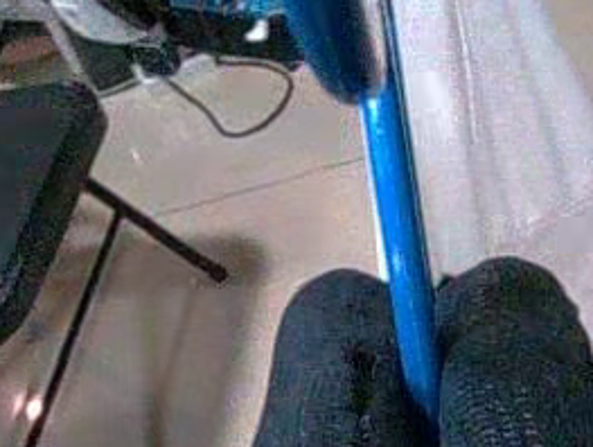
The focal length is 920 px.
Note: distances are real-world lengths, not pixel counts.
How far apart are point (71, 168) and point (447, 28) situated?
0.930 metres

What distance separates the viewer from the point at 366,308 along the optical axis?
0.282 feet

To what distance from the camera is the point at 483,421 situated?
0.222ft

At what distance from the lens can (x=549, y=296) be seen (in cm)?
8.5

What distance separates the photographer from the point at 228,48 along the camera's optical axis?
0.268 m

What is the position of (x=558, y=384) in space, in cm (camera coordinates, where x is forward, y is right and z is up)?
(7.0, 2.1, -1.3)

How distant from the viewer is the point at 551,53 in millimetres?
195

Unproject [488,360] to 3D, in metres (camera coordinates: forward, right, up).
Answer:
(0.074, 0.016, -0.011)

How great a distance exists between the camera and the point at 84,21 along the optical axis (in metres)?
0.289

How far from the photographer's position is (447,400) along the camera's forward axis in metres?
0.073

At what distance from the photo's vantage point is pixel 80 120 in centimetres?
106.0

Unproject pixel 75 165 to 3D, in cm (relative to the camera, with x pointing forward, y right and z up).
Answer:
(103.6, -24.1, 6.3)

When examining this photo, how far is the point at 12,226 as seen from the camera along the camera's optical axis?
971 millimetres
